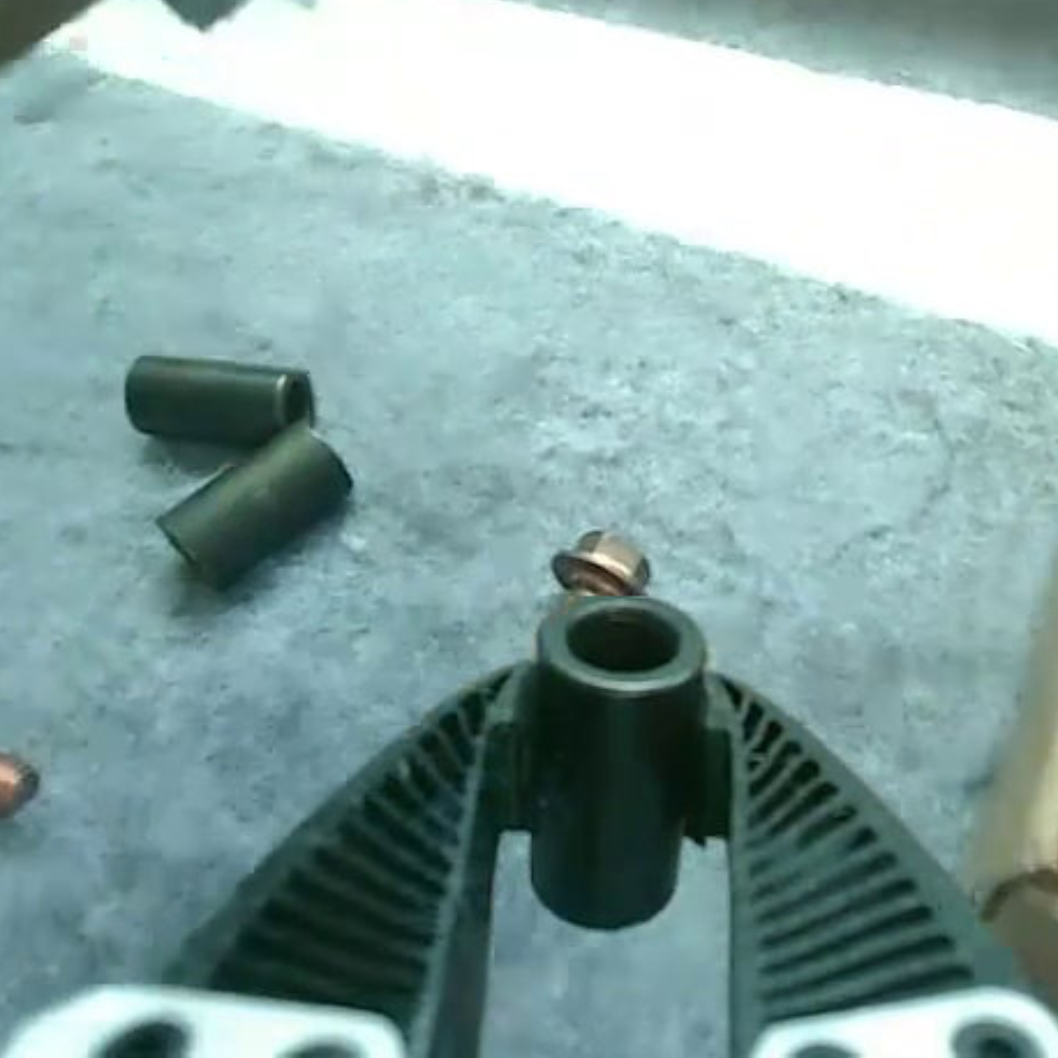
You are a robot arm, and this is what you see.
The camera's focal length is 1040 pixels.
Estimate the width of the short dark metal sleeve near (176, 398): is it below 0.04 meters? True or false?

true

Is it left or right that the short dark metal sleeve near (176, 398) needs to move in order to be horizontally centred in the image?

right

